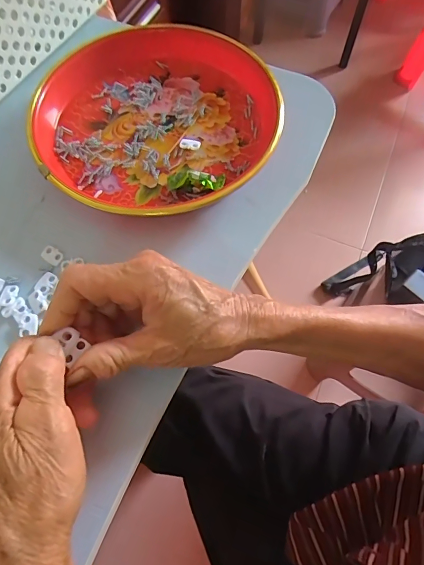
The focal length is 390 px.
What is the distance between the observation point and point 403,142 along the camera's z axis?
1.352 m

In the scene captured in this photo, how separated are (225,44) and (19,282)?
0.946 feet

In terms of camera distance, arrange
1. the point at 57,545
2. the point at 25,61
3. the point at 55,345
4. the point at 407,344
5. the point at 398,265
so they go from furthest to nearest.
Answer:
the point at 398,265
the point at 25,61
the point at 407,344
the point at 55,345
the point at 57,545

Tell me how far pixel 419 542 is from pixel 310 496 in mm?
100

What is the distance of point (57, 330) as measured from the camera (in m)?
0.229

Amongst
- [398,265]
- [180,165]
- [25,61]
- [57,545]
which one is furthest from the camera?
[398,265]

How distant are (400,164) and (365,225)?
0.263 metres

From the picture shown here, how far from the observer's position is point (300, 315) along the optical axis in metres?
0.255

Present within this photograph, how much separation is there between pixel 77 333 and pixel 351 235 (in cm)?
117.3

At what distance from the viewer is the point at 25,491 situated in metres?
0.174

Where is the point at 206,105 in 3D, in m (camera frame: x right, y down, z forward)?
(-0.005, -0.169, 0.371)

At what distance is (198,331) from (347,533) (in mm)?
247

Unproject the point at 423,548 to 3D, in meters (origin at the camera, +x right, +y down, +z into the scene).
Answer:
(0.147, 0.185, 0.271)

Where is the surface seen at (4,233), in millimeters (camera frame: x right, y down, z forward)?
(-174, -41, 327)

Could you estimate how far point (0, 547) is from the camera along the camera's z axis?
16.6 cm

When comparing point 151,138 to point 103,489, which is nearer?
point 103,489

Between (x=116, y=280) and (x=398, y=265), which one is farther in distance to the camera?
(x=398, y=265)

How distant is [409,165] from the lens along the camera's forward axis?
1.348m

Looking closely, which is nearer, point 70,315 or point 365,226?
point 70,315

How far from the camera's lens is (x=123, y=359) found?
224mm

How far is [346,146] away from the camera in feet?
4.237

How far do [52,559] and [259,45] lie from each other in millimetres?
1860

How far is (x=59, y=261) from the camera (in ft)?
1.016
